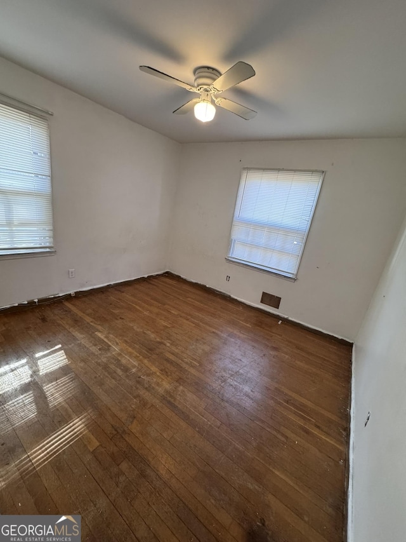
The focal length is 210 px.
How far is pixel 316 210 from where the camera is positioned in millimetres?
2744

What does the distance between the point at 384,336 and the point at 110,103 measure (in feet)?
11.8

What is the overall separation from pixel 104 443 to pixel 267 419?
1162 millimetres

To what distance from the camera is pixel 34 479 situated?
1.09m

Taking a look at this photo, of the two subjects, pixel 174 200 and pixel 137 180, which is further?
pixel 174 200

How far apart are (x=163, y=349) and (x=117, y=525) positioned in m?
1.26

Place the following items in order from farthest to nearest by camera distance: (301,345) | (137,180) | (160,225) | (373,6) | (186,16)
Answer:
(160,225), (137,180), (301,345), (186,16), (373,6)

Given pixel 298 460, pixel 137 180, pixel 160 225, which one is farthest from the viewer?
pixel 160 225

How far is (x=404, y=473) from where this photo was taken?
28.0 inches

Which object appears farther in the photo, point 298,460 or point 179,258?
point 179,258

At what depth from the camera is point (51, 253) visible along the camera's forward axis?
8.54 feet

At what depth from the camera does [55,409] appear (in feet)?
4.78

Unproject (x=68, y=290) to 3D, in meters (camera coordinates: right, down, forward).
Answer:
(-1.90, 0.28, 2.90)

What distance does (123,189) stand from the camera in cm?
314

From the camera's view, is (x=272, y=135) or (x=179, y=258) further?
(x=179, y=258)

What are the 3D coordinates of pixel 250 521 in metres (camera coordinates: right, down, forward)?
(0.24, 1.28, 1.05)

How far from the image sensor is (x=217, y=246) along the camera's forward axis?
370cm

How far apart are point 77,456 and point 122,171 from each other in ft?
10.4

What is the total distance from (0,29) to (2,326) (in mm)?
2509

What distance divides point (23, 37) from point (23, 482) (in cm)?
289

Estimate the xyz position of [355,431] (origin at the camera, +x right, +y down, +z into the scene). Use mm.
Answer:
(1109, 1162, 1496)

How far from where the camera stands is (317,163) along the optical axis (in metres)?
2.66

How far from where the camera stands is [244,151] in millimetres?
3178
